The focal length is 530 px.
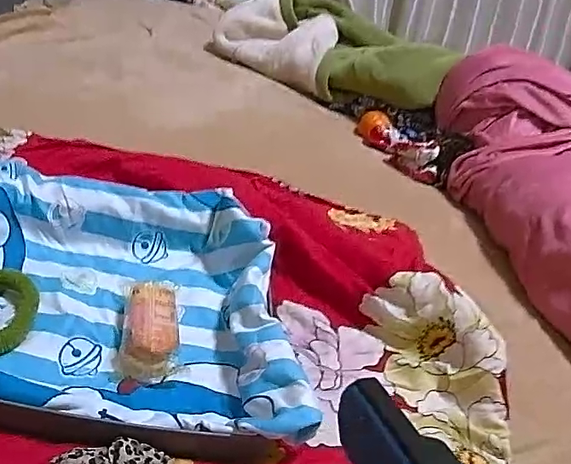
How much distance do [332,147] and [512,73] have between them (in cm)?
33.5

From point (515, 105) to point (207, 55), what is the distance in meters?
0.674

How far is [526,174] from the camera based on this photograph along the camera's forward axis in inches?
26.82

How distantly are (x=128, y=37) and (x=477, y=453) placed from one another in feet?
3.569

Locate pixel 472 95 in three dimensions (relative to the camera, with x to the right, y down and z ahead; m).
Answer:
(0.317, -0.216, 0.805)

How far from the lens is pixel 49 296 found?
405 millimetres

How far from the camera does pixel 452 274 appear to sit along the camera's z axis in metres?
0.624

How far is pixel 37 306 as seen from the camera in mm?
381

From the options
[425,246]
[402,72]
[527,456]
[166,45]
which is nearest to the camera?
[527,456]

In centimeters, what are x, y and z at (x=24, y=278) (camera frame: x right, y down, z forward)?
(-21.3, 3.9, 39.1)

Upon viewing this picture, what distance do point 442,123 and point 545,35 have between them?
2.296m

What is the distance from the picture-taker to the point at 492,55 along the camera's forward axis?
32.25 inches

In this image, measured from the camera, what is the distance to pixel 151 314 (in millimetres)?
392

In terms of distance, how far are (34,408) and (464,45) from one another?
2.817 m

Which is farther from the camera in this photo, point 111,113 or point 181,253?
point 111,113

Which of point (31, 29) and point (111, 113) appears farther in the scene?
point (31, 29)

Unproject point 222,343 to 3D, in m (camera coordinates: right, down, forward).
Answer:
(-0.050, 0.092, 0.427)

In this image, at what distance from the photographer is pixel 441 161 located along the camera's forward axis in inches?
32.28

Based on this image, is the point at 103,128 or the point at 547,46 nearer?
the point at 103,128

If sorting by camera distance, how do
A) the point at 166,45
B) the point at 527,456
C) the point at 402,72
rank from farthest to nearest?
the point at 166,45 > the point at 402,72 > the point at 527,456

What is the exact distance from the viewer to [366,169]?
0.808 m

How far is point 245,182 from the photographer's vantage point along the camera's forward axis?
592 millimetres

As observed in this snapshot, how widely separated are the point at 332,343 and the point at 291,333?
3.8 centimetres
